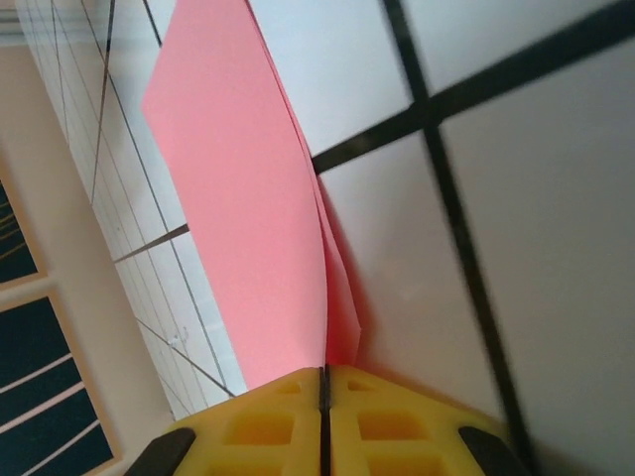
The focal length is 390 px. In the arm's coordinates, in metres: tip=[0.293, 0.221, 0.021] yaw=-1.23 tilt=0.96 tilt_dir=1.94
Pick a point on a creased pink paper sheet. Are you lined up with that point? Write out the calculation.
Creased pink paper sheet: pixel (223, 124)
Going straight down, the gripper lands at: (356, 369)
Offset right in the picture ~ -0.055 m
Offset up in the picture ~ 0.052 m
Picture right, in the arm's axes = (cos(yaw), sin(yaw)) = (cos(-1.23), sin(-1.23)) = (0.334, -0.942)
Picture up, in the arm's axes = (-sin(yaw), cos(yaw)) = (0.942, 0.334)
Move = offset right * picture right + offset up * picture up = -0.055 * (0.334, -0.942) + 0.052 * (0.942, 0.334) = (0.031, 0.069) m
Target = tip + move = (0.293, 0.221) + (0.031, 0.069) = (0.324, 0.290) m
Length of the move = sqrt(0.031**2 + 0.069**2) = 0.076 m
Lined up (within 0.02 m)? 0.076 >= 0.02, so no
